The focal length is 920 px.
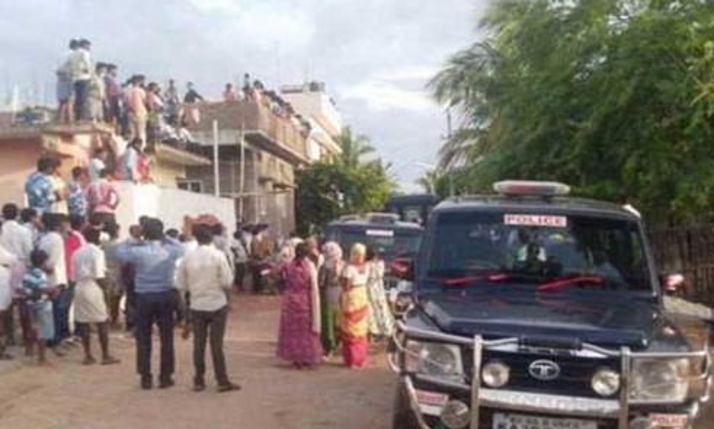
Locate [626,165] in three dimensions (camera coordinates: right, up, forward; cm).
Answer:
(435, 80, 1499)

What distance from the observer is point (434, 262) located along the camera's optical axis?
7.17 metres

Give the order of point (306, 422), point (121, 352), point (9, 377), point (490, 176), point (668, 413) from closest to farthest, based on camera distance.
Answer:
point (668, 413) → point (306, 422) → point (9, 377) → point (121, 352) → point (490, 176)

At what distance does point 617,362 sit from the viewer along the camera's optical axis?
5.65 metres

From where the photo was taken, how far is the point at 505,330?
18.9 feet

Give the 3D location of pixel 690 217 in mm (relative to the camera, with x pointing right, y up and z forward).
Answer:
(6685, -60, 18600)

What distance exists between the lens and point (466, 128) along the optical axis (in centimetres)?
3017

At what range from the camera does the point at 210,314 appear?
9.41m

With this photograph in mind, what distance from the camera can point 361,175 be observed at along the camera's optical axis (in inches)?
1509

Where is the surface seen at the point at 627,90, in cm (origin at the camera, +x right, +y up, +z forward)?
(421, 192, 1446)

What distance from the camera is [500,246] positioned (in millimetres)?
7189

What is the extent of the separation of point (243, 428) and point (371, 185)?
100 feet

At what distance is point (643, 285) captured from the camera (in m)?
6.95

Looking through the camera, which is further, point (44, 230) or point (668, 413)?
point (44, 230)

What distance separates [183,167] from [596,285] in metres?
22.2

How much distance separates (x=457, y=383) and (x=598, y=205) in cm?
258

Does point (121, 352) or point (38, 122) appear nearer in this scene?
point (121, 352)

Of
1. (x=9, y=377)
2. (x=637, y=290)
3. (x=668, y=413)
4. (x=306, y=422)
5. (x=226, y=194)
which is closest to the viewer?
(x=668, y=413)

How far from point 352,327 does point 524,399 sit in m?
5.86

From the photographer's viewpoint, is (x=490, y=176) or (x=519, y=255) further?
(x=490, y=176)

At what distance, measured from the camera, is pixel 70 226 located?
12.6 metres

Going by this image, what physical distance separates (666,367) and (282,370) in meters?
6.24

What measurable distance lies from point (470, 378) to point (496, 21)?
2379cm
